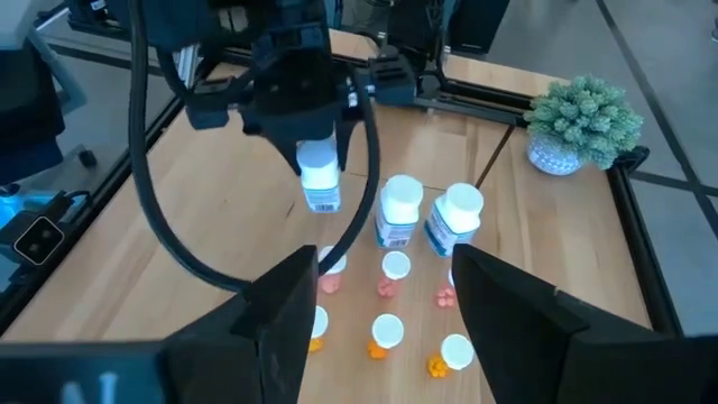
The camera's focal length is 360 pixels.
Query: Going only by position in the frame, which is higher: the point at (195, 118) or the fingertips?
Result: the point at (195, 118)
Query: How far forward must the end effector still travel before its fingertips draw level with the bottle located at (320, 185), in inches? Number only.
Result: 9.4
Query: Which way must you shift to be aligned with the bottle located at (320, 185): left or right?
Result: left
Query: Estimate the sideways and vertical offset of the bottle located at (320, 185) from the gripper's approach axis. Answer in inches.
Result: left: 1.9, down: 2.2
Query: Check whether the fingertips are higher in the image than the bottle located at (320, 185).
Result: no
